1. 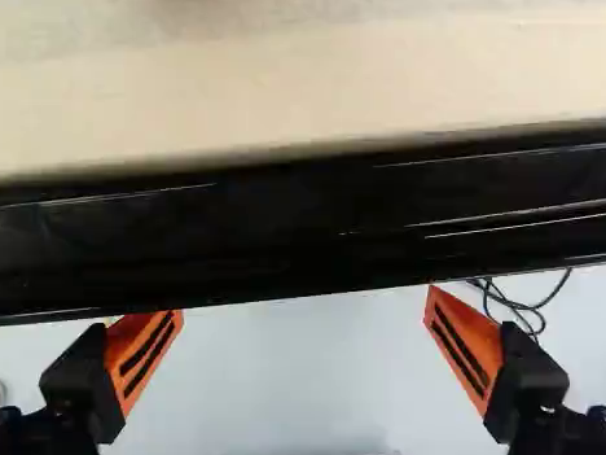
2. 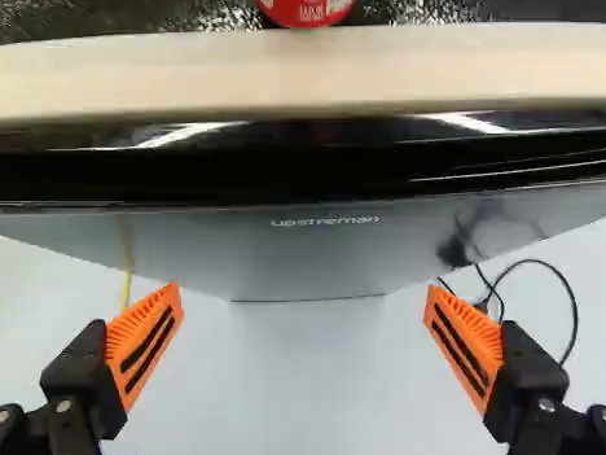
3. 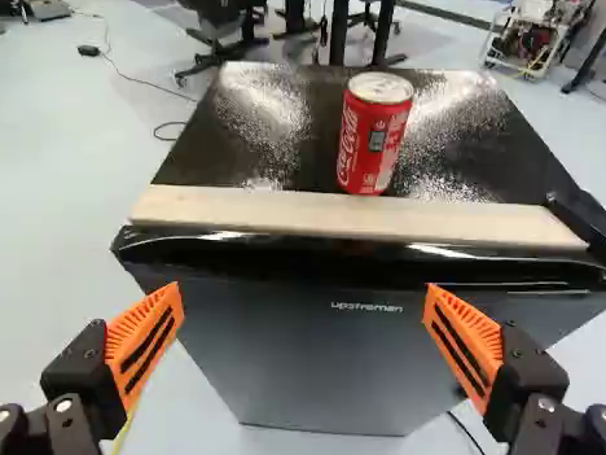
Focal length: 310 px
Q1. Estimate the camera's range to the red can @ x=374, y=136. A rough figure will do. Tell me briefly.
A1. Maybe 10 in.

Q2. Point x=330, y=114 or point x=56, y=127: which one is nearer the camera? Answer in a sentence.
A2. Point x=330, y=114 sits closer.

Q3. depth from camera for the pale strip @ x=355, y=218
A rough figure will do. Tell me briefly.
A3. Approximately 12 in.

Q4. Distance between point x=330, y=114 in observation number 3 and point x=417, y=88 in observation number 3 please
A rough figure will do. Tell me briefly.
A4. 6 in

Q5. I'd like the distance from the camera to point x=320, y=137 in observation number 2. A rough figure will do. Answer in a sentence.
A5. The depth is 6 in.

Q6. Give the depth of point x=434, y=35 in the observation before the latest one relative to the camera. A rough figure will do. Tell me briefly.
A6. Maybe 7 in.

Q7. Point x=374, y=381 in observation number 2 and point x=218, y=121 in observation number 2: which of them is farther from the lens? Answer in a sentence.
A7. I'd go with point x=374, y=381 in observation number 2.

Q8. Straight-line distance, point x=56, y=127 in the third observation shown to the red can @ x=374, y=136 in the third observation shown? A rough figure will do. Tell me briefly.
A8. About 91 in.

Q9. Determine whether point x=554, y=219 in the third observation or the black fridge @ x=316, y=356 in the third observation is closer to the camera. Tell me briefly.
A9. Looks like point x=554, y=219 in the third observation.

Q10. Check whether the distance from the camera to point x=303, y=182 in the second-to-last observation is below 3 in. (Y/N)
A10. N

